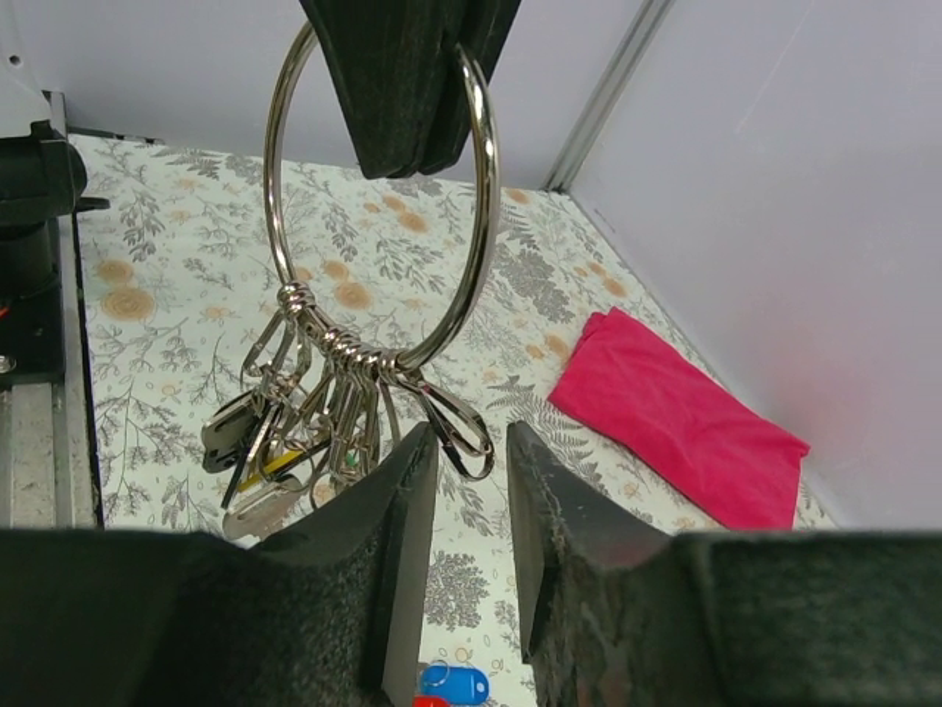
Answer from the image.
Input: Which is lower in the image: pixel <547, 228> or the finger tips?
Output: The finger tips.
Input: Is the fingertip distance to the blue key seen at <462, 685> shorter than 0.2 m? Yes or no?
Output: No.
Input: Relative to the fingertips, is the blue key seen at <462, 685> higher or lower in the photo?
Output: Lower.
